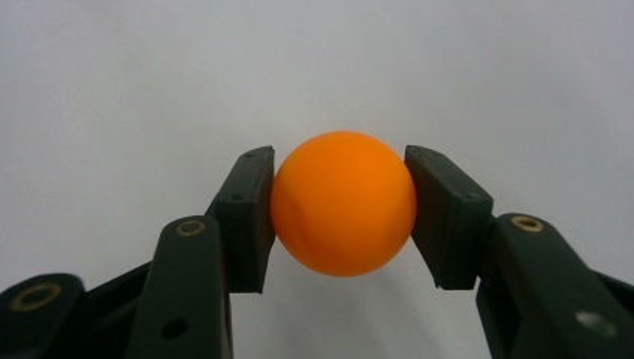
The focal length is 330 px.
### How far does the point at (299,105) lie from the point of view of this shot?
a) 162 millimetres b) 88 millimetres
a)

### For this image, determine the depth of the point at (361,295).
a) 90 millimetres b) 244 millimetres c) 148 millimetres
c)

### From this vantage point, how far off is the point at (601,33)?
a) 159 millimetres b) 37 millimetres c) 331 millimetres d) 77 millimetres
a)

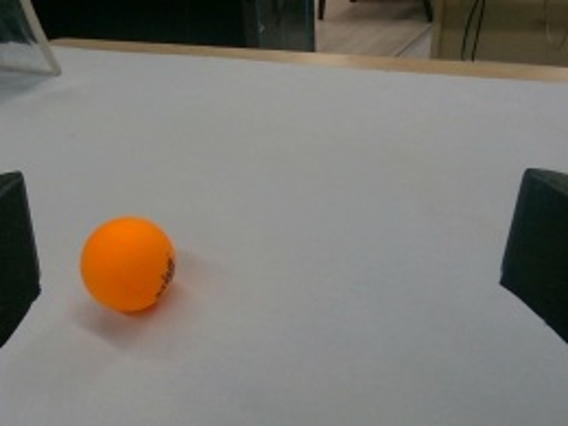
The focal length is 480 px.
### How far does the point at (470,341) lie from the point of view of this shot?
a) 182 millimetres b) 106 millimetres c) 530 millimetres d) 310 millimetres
a)

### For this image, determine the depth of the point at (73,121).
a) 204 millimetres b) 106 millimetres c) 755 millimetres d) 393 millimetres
d)

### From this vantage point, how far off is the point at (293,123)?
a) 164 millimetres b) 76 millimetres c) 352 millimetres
c)

